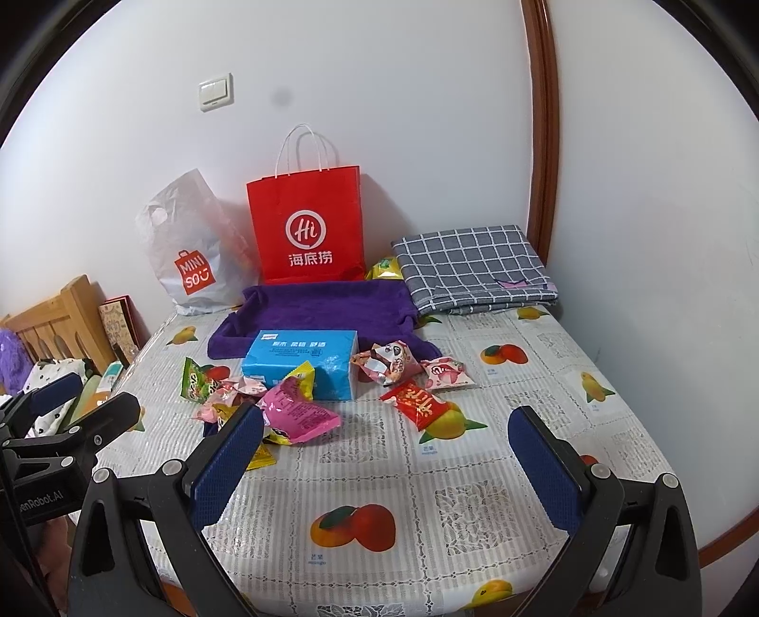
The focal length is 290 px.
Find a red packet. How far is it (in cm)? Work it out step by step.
Location: (420, 406)
Edges: (405, 415), (425, 390)
Size in pixels = √((425 - 405)² + (415 - 390)²) = 32 px
Physical size ≈ 4.0 cm
Depth = focal length · physical size / size in pixels = 290 · 4.0 / 32 = 36.2 cm
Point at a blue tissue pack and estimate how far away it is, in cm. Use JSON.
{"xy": [275, 352], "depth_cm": 38.0}
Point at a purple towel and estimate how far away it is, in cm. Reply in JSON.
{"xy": [378, 309], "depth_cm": 57.3}
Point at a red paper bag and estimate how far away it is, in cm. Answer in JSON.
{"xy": [307, 215], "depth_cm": 54.2}
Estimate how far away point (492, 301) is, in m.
0.55
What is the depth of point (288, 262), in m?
0.60
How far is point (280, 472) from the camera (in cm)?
28.5
